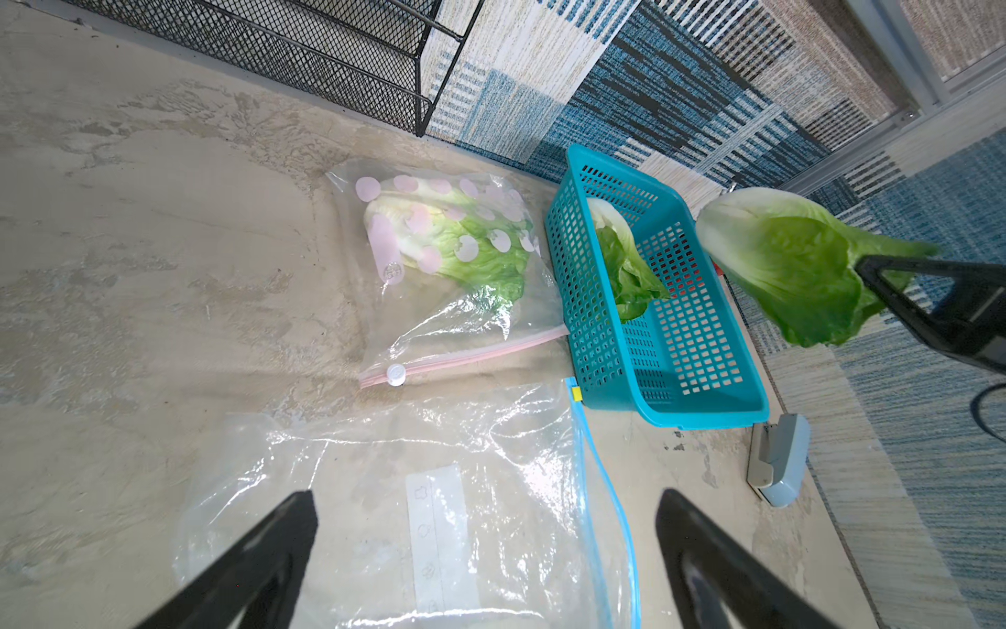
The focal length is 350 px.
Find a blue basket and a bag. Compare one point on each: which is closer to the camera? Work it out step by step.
Blue basket: pixel (668, 365), depth ≈ 54.3 cm
Bag: pixel (452, 278), depth ≈ 36.2 cm
Comparison: 36.2 < 54.3
Answer: bag
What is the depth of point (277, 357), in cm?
29.1
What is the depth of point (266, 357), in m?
0.287
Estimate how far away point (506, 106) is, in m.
0.504
